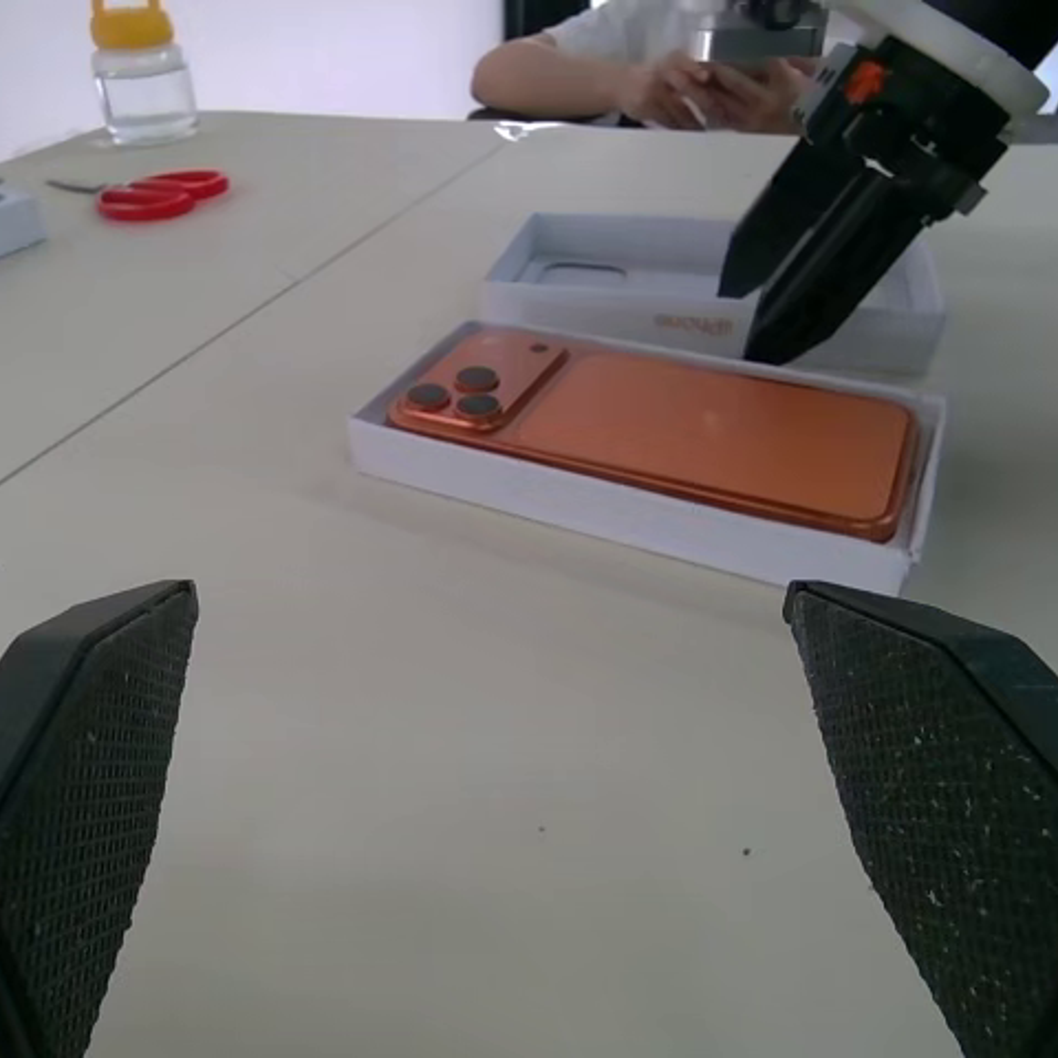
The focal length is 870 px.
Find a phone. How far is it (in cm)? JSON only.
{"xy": [556, 397], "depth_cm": 29.6}
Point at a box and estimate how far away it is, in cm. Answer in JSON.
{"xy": [624, 270], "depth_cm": 41.4}
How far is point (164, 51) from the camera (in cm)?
70.8
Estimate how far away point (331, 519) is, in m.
0.284
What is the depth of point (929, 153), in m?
0.261
